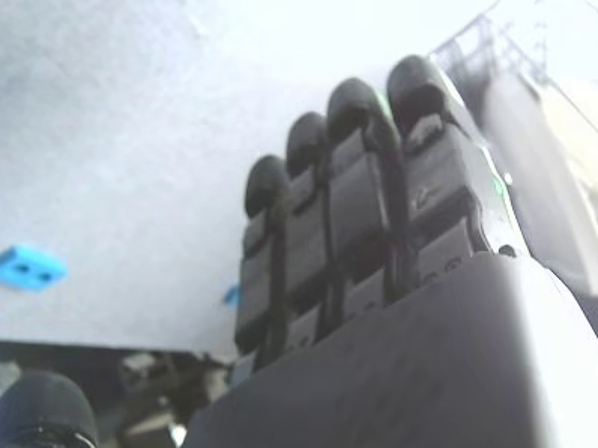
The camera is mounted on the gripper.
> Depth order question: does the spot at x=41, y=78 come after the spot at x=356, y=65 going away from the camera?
no
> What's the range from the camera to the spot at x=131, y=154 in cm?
~27.6 centimeters
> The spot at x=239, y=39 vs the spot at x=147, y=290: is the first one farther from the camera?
no
